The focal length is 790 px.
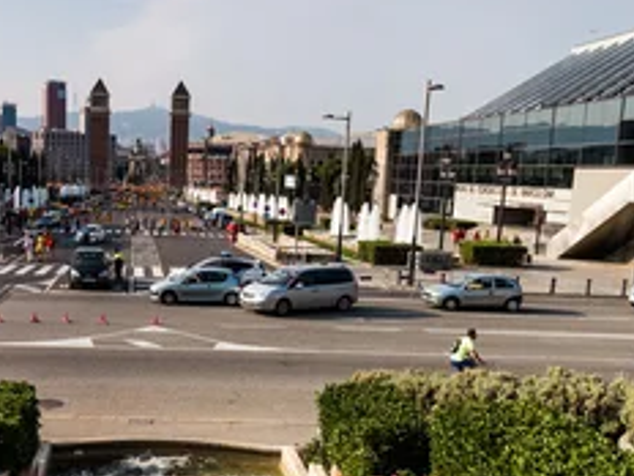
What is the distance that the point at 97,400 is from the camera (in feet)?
46.8

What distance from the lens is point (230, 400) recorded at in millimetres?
15115

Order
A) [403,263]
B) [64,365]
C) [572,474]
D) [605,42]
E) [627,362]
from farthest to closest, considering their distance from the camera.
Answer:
[605,42] > [403,263] > [627,362] > [64,365] > [572,474]

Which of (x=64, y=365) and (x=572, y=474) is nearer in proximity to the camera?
(x=572, y=474)

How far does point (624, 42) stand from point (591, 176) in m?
27.1

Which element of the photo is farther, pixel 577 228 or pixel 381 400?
pixel 577 228

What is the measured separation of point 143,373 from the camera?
16.5 meters

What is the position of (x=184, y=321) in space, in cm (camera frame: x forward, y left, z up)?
(2286, 394, -248)

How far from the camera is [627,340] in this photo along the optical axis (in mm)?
24215

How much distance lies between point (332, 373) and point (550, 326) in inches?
401

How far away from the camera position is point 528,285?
35.1 metres

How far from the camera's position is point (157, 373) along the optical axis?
16.6 meters

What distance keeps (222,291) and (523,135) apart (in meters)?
35.7

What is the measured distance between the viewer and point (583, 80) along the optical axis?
193ft

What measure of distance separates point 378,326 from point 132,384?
33.5 feet

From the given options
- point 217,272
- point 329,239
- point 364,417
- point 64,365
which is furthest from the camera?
point 329,239

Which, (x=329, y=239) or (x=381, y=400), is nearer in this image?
(x=381, y=400)

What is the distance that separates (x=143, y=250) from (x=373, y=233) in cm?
1460

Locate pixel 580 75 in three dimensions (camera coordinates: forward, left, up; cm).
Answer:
(6181, -1769, 1117)

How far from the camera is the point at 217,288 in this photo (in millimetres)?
26163

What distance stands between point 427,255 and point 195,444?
3042 centimetres

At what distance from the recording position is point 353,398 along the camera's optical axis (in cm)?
1097

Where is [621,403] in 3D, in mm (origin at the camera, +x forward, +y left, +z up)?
(11879, -4033, -2320)
